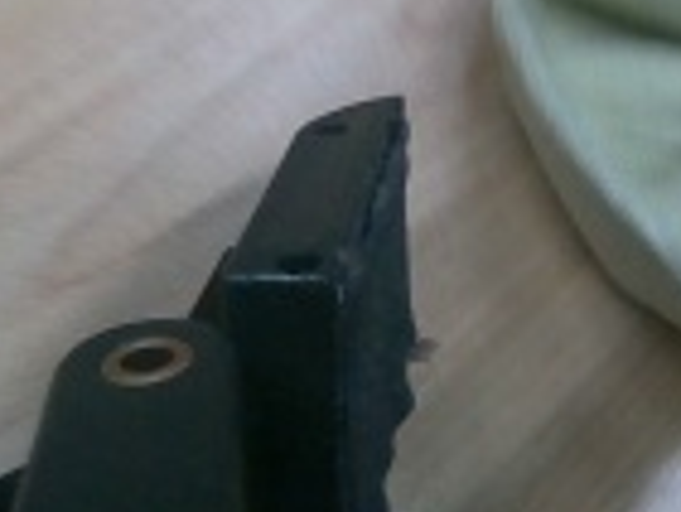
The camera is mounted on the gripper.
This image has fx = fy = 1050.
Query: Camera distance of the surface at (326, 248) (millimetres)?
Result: roughly 73mm
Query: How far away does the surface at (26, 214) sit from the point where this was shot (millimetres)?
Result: roughly 110mm
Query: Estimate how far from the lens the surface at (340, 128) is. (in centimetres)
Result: roughly 9.3cm
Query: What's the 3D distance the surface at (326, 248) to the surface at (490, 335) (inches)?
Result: roughly 1.7in
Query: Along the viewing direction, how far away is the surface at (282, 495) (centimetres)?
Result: roughly 7.4cm
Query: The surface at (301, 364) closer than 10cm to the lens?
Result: yes
